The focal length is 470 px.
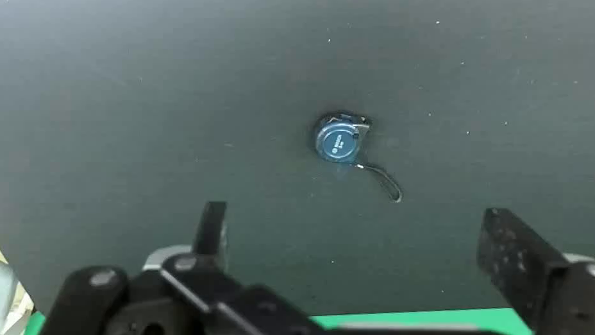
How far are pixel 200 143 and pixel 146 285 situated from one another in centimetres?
53.3

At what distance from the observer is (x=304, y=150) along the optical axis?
2.093 ft

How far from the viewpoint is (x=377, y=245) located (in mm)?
733

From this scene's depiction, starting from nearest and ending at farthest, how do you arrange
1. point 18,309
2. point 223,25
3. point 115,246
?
point 223,25 < point 115,246 < point 18,309

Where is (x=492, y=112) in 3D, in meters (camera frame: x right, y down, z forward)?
(0.241, -0.068, 0.601)

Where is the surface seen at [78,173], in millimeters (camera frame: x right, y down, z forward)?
(-319, 9, 667)

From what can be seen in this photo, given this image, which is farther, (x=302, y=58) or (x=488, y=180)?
(x=488, y=180)

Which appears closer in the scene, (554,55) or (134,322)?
(134,322)

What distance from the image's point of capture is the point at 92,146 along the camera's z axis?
642 mm

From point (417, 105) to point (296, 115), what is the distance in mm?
151

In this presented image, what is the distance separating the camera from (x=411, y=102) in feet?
1.952

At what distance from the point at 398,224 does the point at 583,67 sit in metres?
0.305

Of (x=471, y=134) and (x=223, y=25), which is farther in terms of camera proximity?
(x=471, y=134)

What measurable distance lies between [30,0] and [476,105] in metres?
0.548

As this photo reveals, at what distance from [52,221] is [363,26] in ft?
1.814

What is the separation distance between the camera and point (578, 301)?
102 millimetres

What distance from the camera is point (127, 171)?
0.664 metres

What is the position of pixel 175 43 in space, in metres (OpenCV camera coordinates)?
(-0.147, -0.149, 0.558)

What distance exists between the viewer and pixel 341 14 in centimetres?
53.7

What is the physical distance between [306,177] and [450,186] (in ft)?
0.652

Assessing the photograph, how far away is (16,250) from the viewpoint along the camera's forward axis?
0.758 meters

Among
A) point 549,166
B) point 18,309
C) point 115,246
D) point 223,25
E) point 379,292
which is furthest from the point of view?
point 18,309

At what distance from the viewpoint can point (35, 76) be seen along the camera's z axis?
584mm
